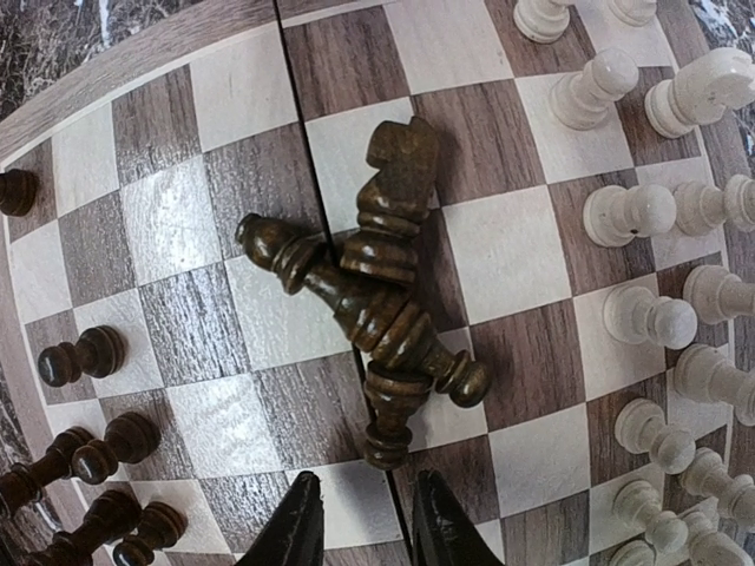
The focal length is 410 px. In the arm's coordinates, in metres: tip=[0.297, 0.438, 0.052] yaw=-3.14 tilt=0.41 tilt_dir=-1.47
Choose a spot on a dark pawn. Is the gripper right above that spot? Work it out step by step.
Dark pawn: pixel (132, 435)
Spot straight below the gripper: (369, 470)
Error right in the image ≈ -0.070 m
Error up in the image ≈ 0.007 m
Image right, in the arm's axes = (cos(yaw), sin(yaw)) = (cos(-3.14), sin(-3.14)) = (-1.000, -0.002)
Image up, in the arm's axes = (-sin(yaw), cos(yaw)) = (0.002, -1.000)
Move = error right × image right + error up × image up = -0.070 × (-1.000, -0.002) + 0.007 × (0.002, -1.000) = (0.070, -0.007) m
Goal = tip + move = (0.297, 0.438) + (0.070, -0.007) = (0.367, 0.431) m
Distance to move = √(0.070² + (-0.007)²) = 0.070 m
Lined up (within 0.02 m)? 0.070 ≥ 0.02, so no
